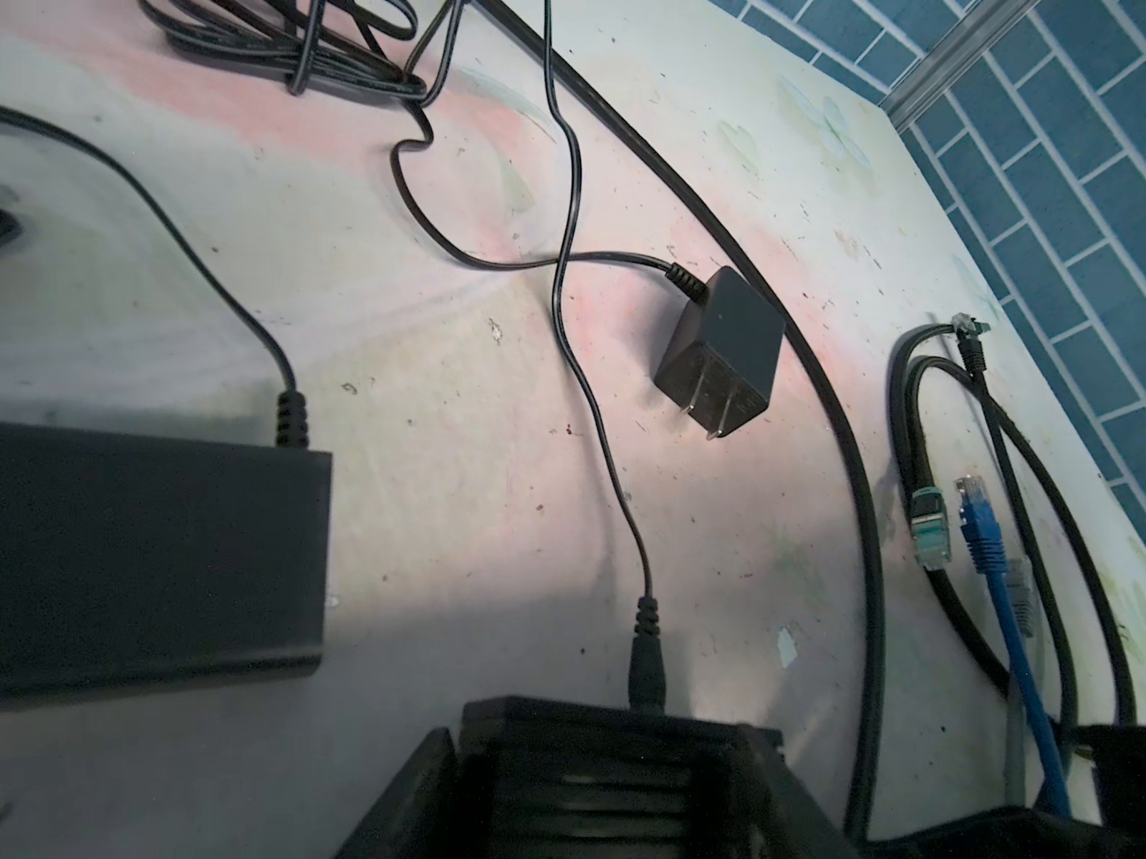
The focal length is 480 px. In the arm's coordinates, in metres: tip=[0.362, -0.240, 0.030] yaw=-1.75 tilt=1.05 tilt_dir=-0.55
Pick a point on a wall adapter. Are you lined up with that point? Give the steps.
Wall adapter: at (716, 374)
Going straight down, the gripper lands at: (585, 748)
Error right in the image ≈ 0.053 m
Error up in the image ≈ 0.104 m
Image right, in the arm's axes = (cos(yaw), sin(yaw)) = (cos(-1.75), sin(-1.75)) = (-0.178, -0.984)
Image up, in the arm's axes = (-sin(yaw), cos(yaw)) = (0.984, -0.178)
Move = error right × image right + error up × image up = 0.053 × (-0.178, -0.984) + 0.104 × (0.984, -0.178) = (0.093, -0.071) m
Target = tip + move = (0.362, -0.240) + (0.093, -0.071) = (0.455, -0.311) m
Length of the move = √(0.093² + (-0.071)²) = 0.117 m
Lined up (within 0.02 m)? 0.117 ≥ 0.02, so no
